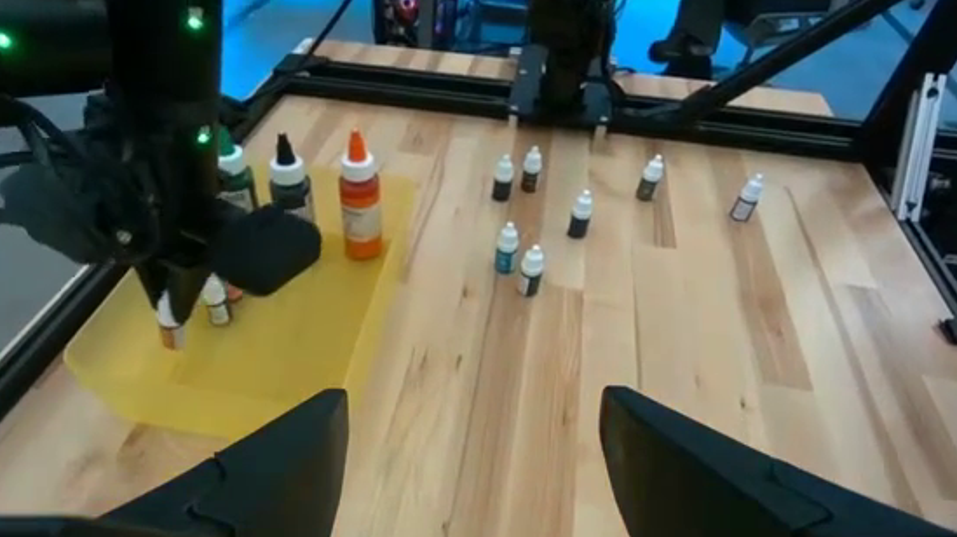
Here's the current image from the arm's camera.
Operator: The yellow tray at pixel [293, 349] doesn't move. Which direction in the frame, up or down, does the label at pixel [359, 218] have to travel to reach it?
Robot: down
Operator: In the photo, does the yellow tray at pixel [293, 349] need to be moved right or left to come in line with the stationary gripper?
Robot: right
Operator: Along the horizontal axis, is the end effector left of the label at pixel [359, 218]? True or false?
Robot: false
